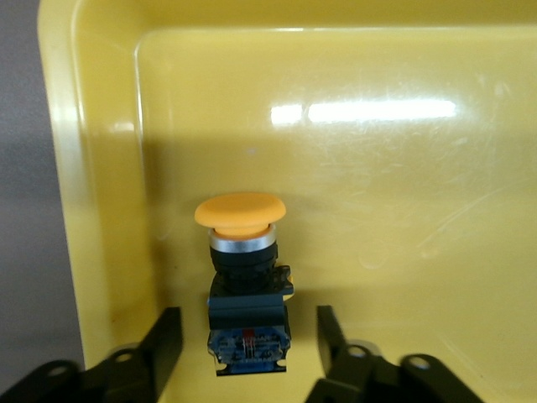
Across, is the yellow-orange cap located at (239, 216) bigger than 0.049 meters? Nope.
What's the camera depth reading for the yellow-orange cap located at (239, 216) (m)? 0.134 meters.
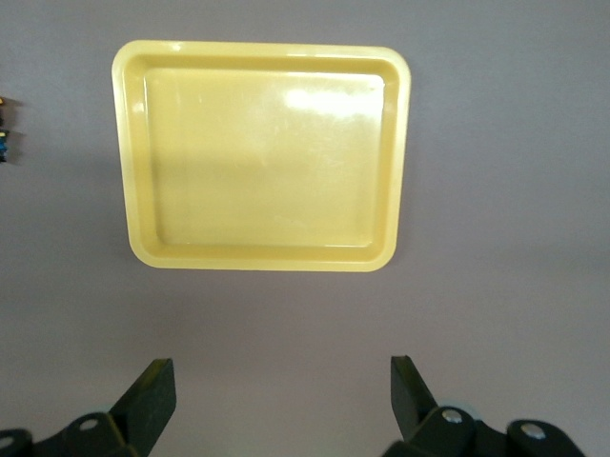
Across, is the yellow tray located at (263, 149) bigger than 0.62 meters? Nope.
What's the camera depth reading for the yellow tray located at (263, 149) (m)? 0.455 meters.
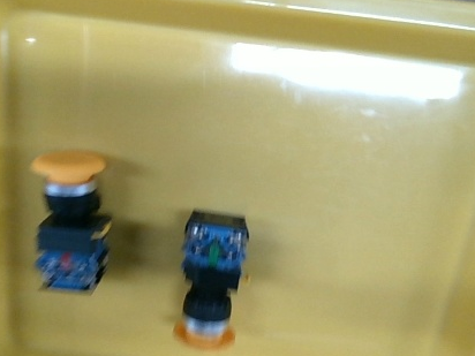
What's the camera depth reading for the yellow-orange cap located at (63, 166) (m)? 0.241 meters.
